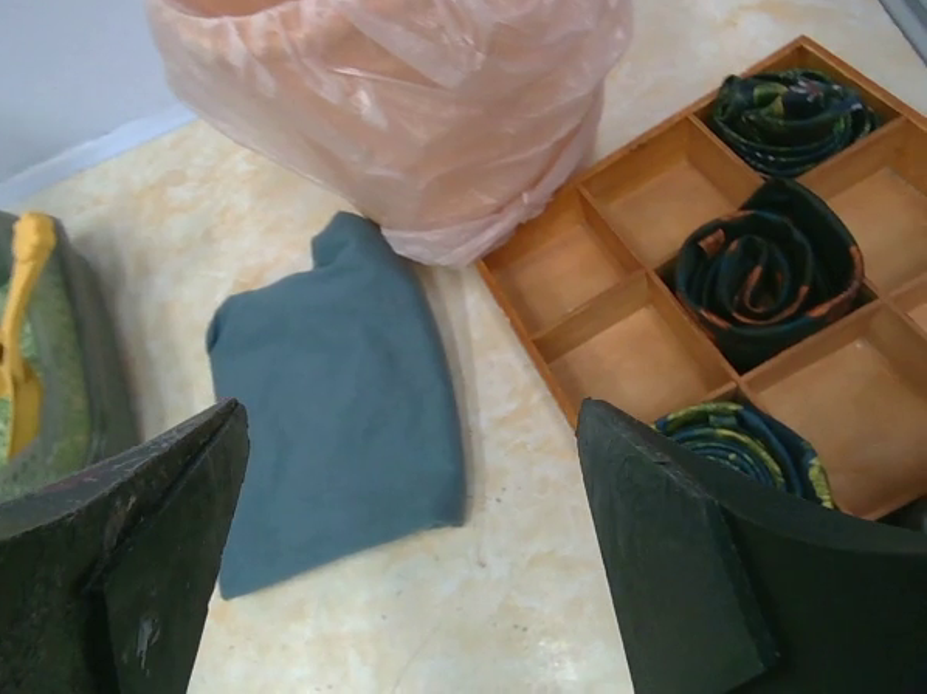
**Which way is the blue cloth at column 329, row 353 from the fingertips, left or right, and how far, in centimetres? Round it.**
7cm left

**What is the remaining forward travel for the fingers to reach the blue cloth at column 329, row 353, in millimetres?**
185mm

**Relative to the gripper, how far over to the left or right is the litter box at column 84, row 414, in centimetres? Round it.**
26cm left

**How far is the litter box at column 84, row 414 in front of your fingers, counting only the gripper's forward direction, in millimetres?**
169mm

